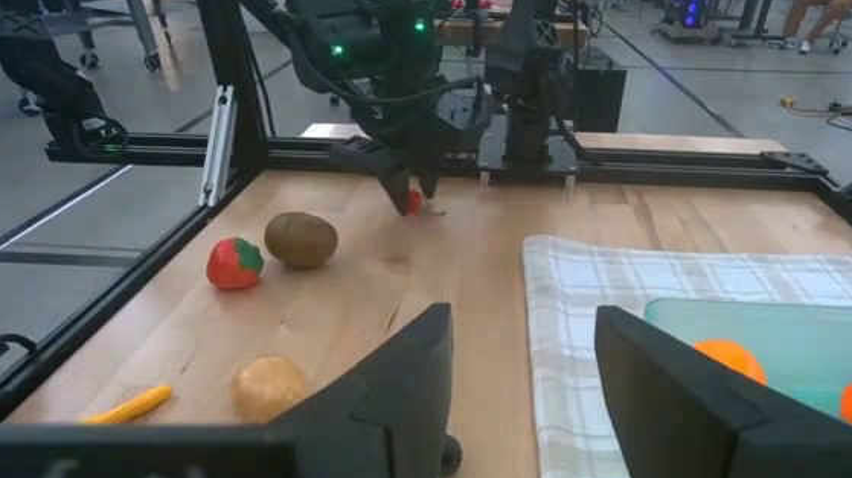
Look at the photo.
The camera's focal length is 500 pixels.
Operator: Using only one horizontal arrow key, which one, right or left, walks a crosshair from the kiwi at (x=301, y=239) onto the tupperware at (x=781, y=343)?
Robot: right
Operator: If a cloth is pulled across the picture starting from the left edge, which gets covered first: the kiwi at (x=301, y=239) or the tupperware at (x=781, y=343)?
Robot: the kiwi
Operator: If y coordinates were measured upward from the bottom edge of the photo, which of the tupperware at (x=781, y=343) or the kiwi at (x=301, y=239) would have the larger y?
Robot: the kiwi
